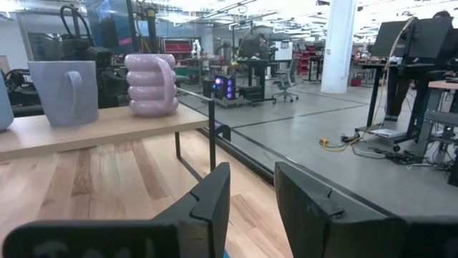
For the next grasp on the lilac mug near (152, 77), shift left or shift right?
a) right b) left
b)
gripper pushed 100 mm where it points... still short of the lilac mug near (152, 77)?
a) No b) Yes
b)
